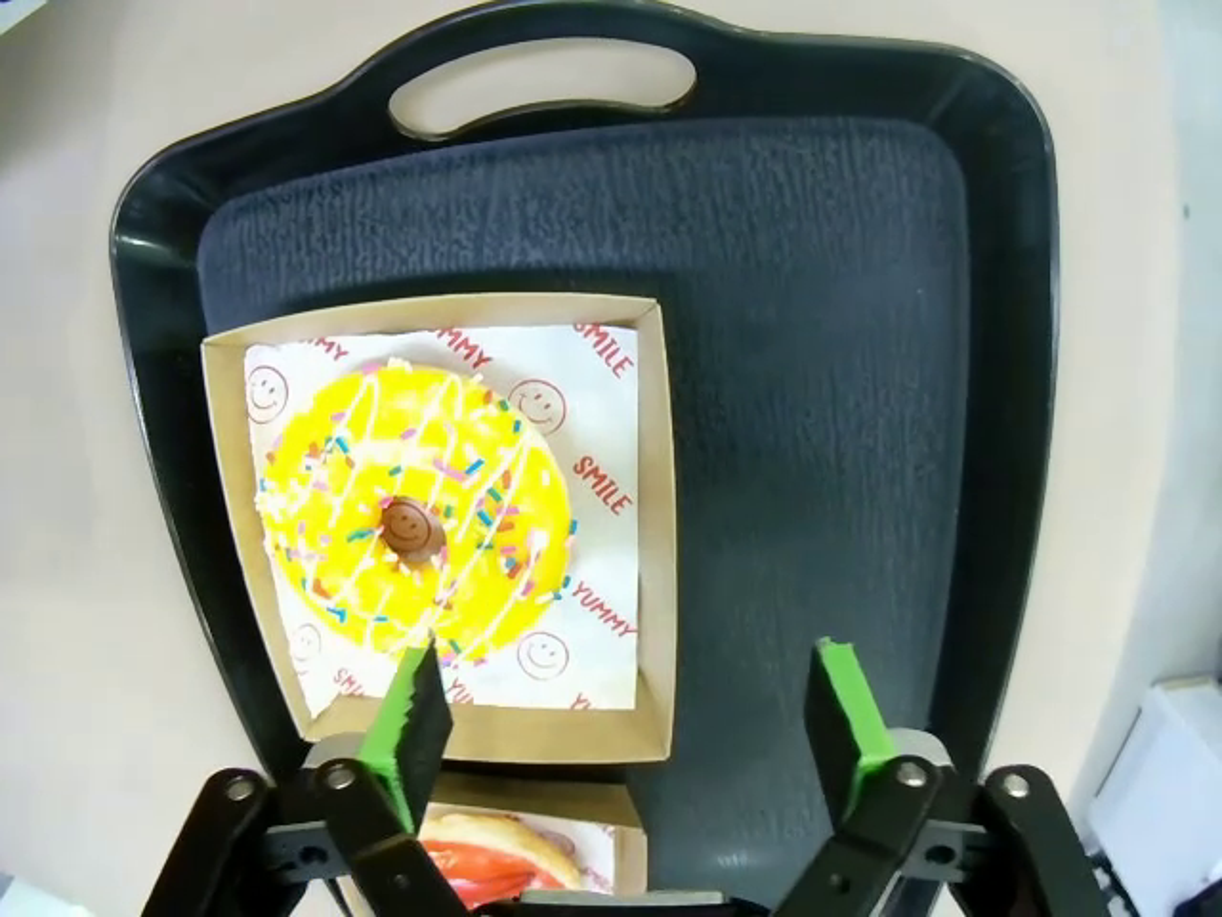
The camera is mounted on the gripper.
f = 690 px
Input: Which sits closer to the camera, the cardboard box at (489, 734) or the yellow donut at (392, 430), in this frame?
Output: the yellow donut
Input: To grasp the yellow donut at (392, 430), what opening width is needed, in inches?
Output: 3.5 inches
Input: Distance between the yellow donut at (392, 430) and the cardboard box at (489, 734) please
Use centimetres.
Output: 10.8 centimetres
